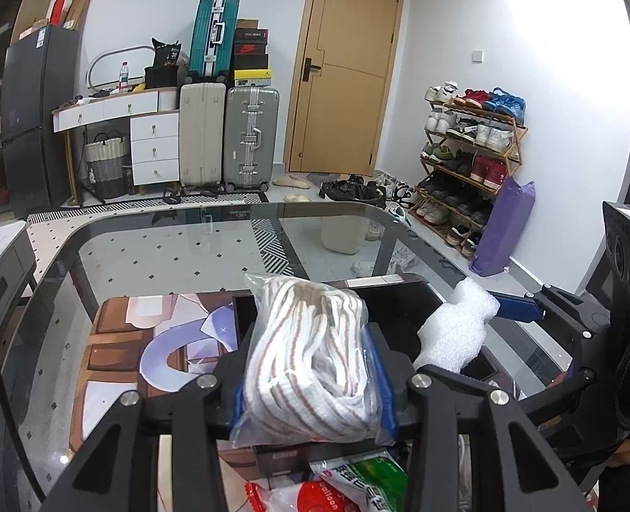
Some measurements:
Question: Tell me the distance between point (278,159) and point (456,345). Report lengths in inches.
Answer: About 93.5 in apart.

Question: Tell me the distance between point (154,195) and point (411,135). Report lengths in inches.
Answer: About 84.1 in apart.

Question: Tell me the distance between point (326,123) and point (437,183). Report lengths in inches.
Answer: About 45.3 in apart.

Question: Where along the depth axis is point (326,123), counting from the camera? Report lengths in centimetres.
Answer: About 222.6 cm.

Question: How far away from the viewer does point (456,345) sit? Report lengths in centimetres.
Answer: Looks like 13.1 cm.

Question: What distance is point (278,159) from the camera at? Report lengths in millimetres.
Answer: 2289 mm or so.

